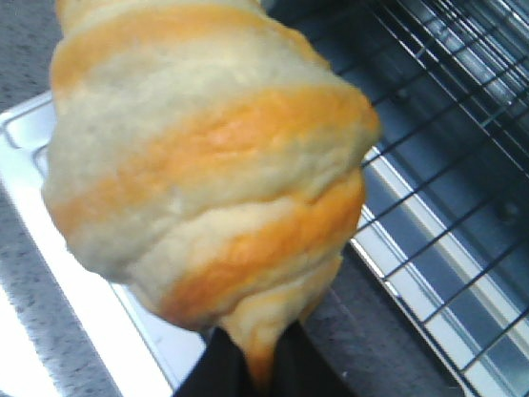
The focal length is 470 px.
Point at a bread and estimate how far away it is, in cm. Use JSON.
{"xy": [211, 161], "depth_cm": 10.4}
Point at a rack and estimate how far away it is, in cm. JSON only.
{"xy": [468, 124], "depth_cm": 29.5}
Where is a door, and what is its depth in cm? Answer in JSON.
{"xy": [97, 315], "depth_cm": 21.4}
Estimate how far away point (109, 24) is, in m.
0.116
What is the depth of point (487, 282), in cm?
24.9
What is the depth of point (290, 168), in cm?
10.6
